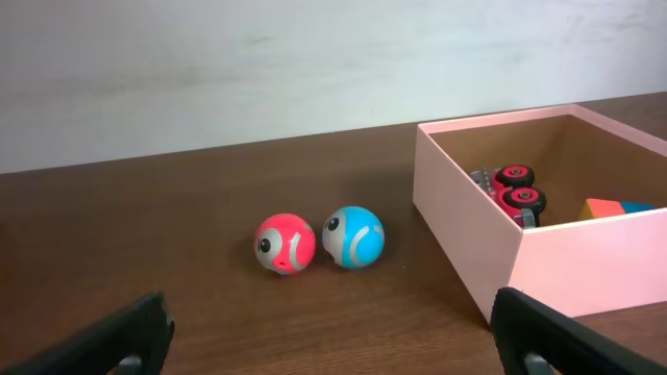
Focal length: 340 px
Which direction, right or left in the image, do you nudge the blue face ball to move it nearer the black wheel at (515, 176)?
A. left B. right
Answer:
B. right
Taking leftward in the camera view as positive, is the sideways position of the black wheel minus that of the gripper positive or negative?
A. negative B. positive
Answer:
A. negative
